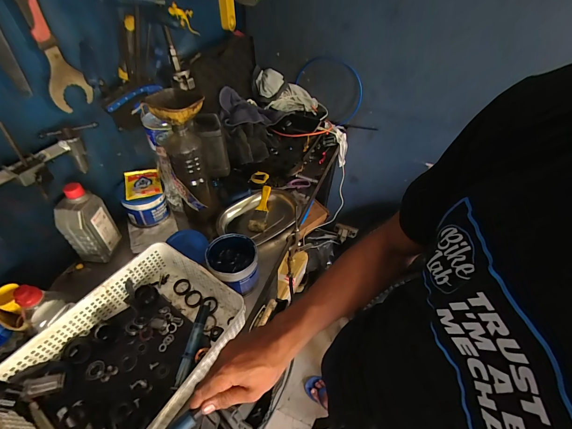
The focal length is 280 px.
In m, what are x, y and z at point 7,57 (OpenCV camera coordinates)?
(-0.406, -0.229, 0.406)

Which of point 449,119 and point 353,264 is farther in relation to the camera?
point 449,119

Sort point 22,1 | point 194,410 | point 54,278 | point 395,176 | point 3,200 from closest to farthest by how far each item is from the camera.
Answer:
point 194,410 → point 22,1 → point 3,200 → point 54,278 → point 395,176

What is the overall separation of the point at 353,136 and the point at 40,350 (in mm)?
1029

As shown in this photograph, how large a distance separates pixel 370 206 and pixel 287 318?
92.1cm

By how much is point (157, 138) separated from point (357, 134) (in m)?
0.73

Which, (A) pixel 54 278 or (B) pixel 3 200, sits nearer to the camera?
(B) pixel 3 200

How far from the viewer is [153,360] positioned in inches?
19.29

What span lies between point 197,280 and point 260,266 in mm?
139

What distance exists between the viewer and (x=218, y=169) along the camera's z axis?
82.3 cm

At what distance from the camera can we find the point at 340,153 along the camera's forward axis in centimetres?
99.8

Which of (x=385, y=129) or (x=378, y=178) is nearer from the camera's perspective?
(x=385, y=129)

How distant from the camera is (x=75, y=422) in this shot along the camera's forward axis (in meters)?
0.42

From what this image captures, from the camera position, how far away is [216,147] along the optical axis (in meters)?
0.78

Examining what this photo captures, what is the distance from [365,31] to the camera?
0.90 metres

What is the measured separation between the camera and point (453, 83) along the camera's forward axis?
91.8cm

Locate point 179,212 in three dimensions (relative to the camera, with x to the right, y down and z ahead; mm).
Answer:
(-293, -6, 768)

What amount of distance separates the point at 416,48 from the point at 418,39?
25 millimetres

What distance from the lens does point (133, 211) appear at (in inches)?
25.89

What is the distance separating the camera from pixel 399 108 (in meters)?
0.99

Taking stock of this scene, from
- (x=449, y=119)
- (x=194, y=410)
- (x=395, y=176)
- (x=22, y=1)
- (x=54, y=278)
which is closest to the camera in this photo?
(x=194, y=410)

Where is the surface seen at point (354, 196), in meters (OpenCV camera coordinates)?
(0.304, -0.081, 1.229)

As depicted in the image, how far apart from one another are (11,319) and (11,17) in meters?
0.47
